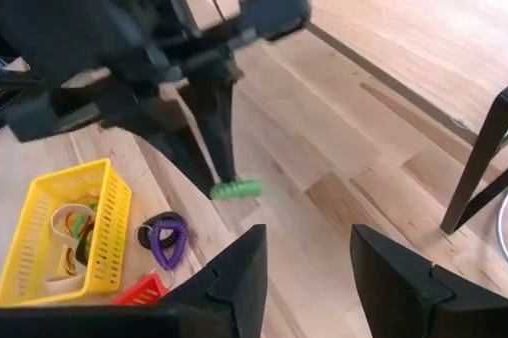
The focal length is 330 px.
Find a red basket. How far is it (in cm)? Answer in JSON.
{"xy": [147, 291], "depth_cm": 29.3}
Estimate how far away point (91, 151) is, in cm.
47.2
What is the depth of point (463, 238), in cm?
28.3
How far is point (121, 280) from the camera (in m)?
0.36
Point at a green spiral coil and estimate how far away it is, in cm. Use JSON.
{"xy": [240, 189], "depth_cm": 20.9}
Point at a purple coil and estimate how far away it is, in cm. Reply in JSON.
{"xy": [175, 225], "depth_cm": 35.3}
